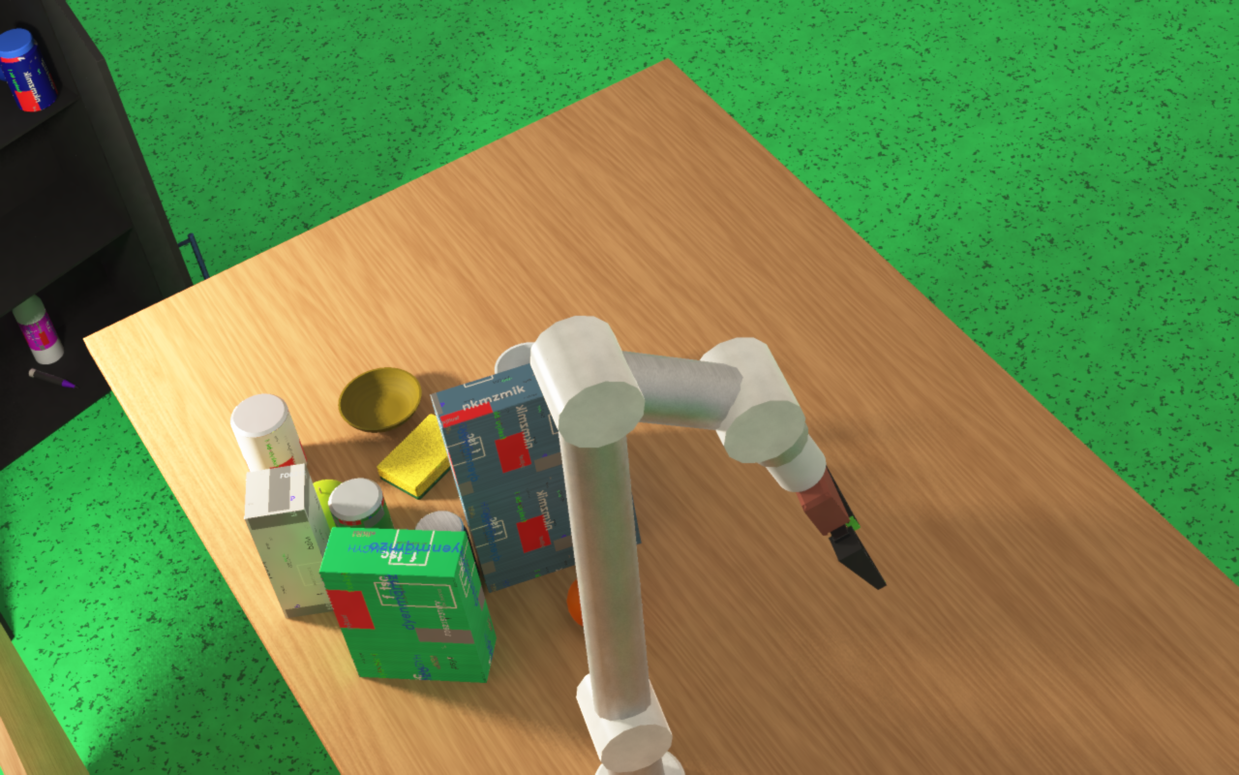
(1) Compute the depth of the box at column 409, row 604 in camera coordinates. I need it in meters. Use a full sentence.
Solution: As far as I can tell, the box at column 409, row 604 is 2.27 meters from the camera.
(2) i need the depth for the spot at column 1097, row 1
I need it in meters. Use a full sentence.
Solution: The spot at column 1097, row 1 has a depth from the camera of 4.49 meters.
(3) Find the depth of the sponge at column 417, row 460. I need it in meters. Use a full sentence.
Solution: The sponge at column 417, row 460 is at a depth of 2.59 meters.
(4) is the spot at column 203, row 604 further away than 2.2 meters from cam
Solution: yep
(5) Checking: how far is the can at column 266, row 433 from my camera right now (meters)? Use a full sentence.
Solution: The can at column 266, row 433 is at a depth of 2.54 meters.
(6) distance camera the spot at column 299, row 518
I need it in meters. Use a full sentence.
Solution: From the lens, the spot at column 299, row 518 is about 2.34 meters away.
